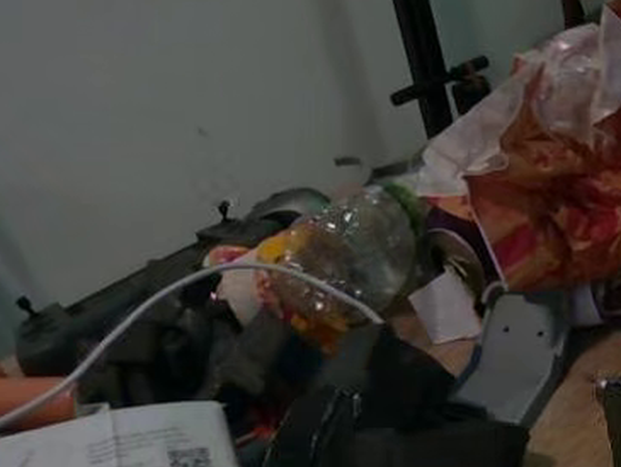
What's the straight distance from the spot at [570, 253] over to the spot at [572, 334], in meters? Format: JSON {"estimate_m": 0.057}
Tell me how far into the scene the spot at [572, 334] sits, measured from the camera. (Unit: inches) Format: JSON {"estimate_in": 13.3}
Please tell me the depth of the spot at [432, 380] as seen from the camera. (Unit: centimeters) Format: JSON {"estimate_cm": 26.2}
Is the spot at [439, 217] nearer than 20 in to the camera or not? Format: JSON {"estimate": true}
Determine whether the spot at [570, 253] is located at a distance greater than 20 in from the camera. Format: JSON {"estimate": false}
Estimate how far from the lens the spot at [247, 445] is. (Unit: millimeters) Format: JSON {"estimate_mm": 328}
